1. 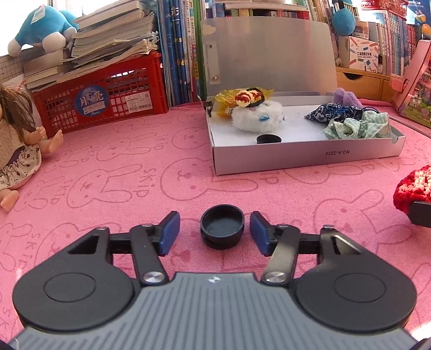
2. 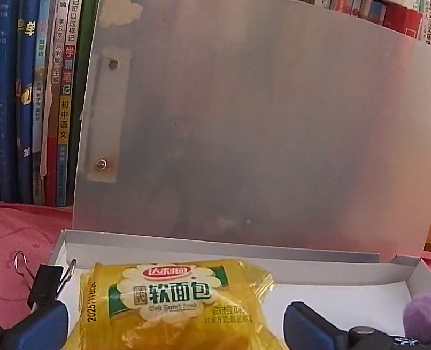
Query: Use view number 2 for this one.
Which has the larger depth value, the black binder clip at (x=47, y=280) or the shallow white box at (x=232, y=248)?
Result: shallow white box
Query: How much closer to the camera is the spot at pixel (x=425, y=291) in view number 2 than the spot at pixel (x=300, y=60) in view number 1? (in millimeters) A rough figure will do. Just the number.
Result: 99
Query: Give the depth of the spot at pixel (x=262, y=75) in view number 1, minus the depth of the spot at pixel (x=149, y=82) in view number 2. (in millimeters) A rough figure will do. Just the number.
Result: 125
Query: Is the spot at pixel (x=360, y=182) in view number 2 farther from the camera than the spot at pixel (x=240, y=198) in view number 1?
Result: Yes
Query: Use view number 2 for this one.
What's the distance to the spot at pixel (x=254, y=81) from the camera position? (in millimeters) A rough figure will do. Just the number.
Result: 301
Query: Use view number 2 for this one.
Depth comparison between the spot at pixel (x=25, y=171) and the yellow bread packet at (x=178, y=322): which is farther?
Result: spot at pixel (x=25, y=171)
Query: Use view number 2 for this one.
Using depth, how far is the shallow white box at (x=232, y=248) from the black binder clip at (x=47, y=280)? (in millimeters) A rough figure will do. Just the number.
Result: 130
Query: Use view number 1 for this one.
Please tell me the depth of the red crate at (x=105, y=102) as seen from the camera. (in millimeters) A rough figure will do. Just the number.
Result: 412
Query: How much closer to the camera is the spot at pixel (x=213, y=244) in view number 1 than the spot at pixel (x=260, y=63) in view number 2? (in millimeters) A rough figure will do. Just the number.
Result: 151
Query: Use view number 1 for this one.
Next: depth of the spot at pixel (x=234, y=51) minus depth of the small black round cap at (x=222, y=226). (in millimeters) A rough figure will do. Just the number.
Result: 231
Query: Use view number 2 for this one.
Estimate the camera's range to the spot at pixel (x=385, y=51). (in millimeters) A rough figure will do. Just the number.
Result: 304
